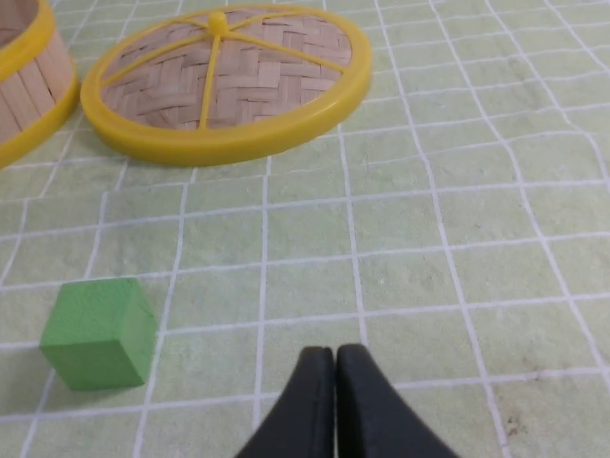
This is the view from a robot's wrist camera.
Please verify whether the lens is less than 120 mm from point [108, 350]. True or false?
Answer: False
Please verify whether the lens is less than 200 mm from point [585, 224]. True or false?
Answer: False
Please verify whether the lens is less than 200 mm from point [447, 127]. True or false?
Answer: False
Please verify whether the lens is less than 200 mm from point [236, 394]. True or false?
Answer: False
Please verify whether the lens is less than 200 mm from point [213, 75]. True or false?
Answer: False
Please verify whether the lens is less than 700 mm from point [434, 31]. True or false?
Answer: True
